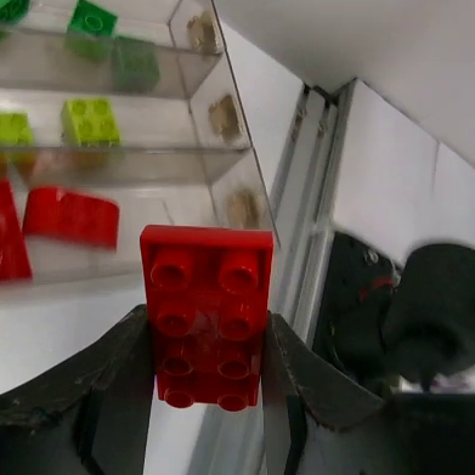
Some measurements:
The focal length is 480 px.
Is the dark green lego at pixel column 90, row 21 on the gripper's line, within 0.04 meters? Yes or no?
No
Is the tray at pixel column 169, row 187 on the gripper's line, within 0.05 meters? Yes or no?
No
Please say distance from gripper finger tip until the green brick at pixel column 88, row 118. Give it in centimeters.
It's 24.0 centimeters.
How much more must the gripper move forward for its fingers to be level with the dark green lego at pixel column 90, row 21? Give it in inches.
Around 11.4 inches to go.
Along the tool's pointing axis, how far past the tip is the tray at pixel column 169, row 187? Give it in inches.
The tray at pixel column 169, row 187: 8.1 inches.
